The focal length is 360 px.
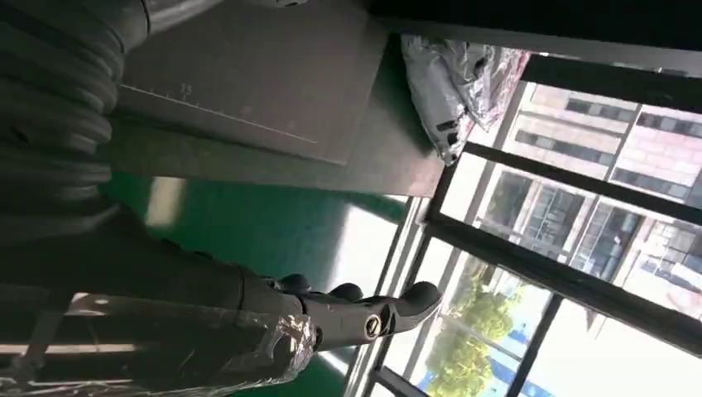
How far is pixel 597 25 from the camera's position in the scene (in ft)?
0.816

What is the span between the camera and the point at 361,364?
93.2 cm

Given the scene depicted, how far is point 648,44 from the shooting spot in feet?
0.765

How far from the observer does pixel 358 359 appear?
904 millimetres

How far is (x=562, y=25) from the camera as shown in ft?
0.853

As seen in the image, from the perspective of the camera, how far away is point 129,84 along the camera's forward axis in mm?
205
